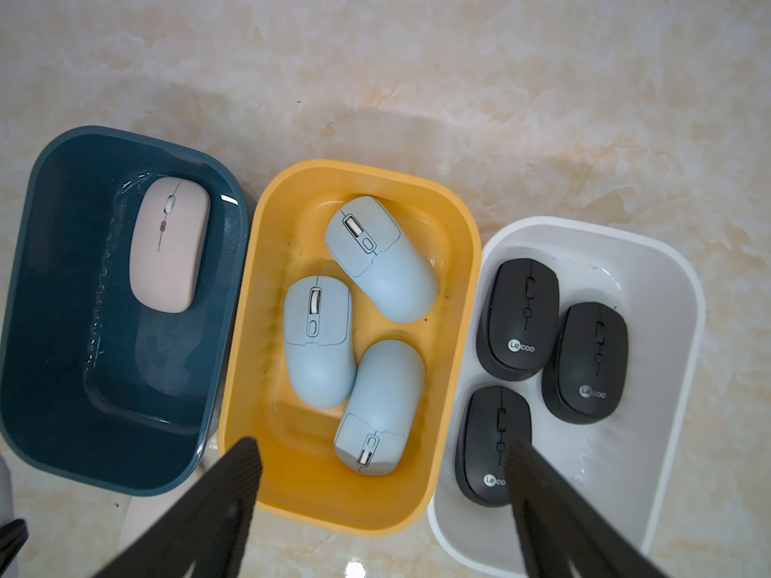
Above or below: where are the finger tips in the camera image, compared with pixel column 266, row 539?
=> In the camera image, the finger tips are above pixel column 266, row 539.
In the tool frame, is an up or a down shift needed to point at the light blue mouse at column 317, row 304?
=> It's down in the gripper's frame.
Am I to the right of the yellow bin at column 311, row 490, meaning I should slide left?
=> yep
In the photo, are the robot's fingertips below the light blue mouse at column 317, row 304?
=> Yep.
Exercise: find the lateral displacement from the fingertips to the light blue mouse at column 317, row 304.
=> Close to 0.056 m left.
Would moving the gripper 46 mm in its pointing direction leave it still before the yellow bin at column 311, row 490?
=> yep
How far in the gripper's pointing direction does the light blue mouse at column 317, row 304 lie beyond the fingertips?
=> 0.166 m along the approach axis.
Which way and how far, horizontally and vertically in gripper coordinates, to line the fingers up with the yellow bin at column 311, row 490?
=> You'd move 0.060 m left and 0.169 m down.
